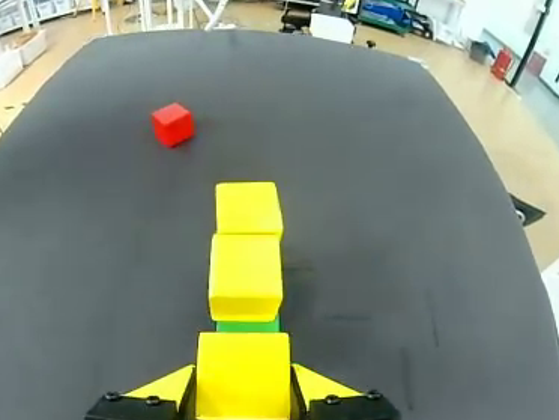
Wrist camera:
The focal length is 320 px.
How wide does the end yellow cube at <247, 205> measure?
roughly 3.0 cm
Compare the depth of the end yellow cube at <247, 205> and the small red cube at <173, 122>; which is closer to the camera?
the end yellow cube
